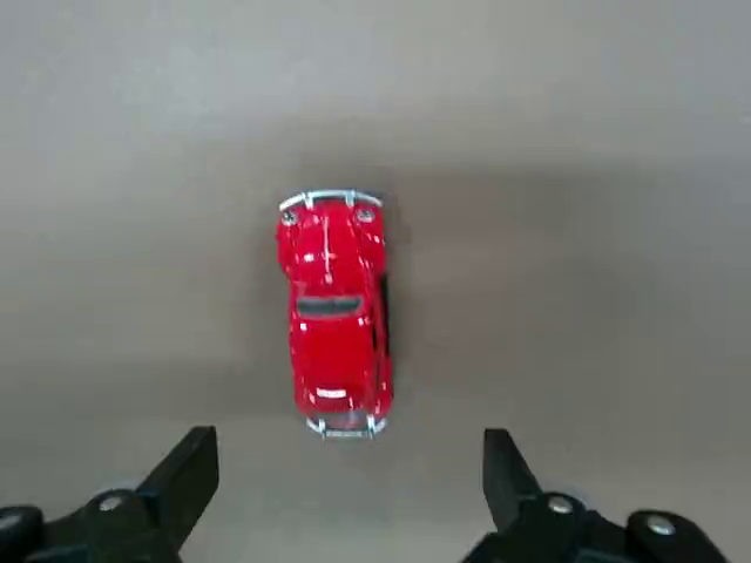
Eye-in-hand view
Relative to the gripper, the car located at column 332, row 313 is on the left.
The car located at column 332, row 313 lies ahead of the gripper tips, along the gripper axis, by 1 in.
In the camera picture, the vertical way to aim at the car located at column 332, row 313 is up.
